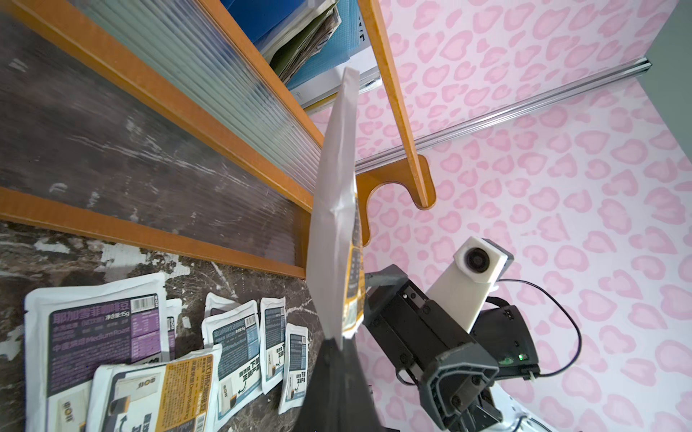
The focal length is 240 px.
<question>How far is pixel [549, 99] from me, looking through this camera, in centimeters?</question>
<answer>71.1</answer>
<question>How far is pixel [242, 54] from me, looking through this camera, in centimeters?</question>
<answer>23.1</answer>
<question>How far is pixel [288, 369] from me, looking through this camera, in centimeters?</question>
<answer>40.6</answer>
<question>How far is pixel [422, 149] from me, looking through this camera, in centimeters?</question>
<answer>88.5</answer>
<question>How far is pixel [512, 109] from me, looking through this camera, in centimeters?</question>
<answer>74.8</answer>
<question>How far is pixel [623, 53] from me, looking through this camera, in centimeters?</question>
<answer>65.2</answer>
